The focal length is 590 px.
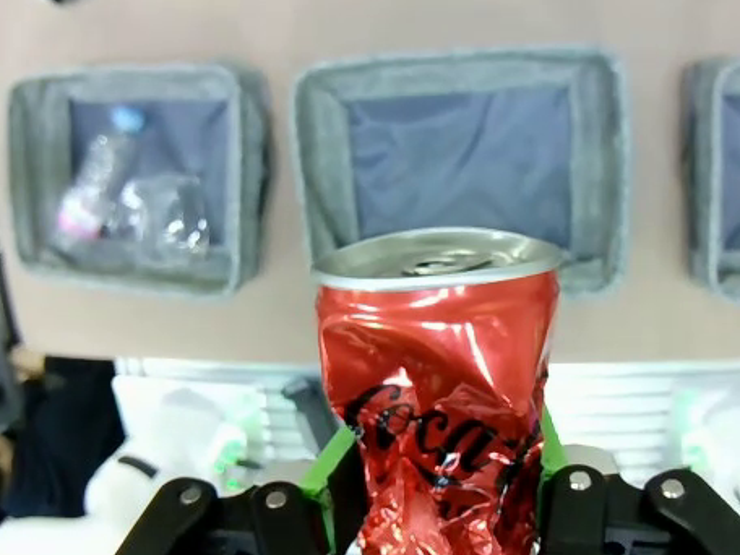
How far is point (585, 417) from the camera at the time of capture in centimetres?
77.8

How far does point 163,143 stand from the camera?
0.60 m

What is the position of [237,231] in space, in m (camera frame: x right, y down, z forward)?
(-0.123, -0.042, 0.541)

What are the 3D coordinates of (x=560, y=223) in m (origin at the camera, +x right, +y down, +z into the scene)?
(0.186, -0.053, 0.558)

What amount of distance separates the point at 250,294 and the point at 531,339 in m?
0.54

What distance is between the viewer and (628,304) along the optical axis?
22.59 inches

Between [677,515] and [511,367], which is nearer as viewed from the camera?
[677,515]

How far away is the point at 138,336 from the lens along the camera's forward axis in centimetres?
68.4

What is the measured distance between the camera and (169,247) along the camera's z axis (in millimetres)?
633

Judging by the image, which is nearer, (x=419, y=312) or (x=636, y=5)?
(x=419, y=312)

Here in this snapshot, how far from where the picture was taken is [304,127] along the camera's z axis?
51.3cm

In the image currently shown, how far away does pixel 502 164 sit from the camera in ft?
1.81

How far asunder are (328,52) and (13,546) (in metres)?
0.61

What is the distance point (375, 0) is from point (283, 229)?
0.822ft

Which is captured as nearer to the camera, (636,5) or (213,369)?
(636,5)

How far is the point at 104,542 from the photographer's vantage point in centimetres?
54.9

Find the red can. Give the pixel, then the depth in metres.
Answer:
(438,416), 0.129 metres

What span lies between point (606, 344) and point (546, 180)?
0.19 meters
